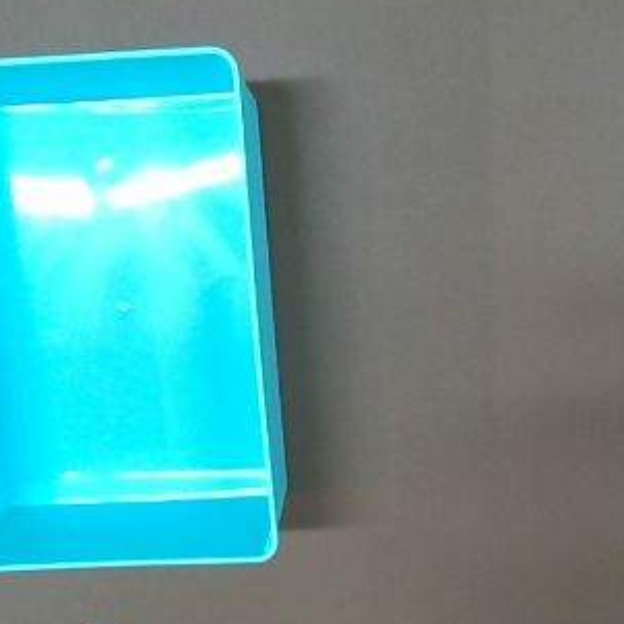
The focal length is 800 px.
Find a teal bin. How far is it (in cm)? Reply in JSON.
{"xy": [60, 207], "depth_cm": 57.9}
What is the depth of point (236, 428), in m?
0.614
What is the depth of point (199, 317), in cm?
59.6
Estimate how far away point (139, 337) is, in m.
0.599
